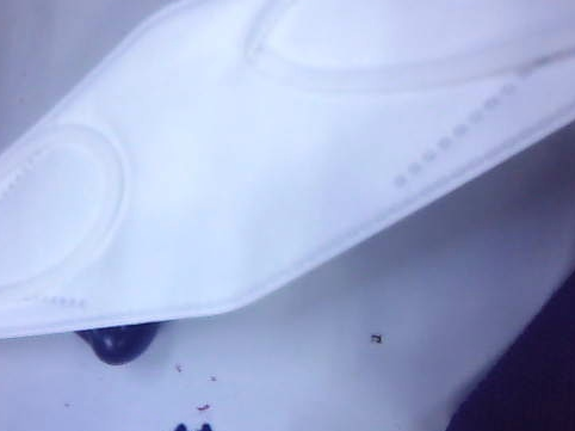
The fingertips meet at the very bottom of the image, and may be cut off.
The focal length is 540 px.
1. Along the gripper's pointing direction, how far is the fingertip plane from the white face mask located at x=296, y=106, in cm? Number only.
6.4
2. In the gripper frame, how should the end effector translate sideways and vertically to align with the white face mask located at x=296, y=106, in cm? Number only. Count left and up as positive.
-2.1, 3.6
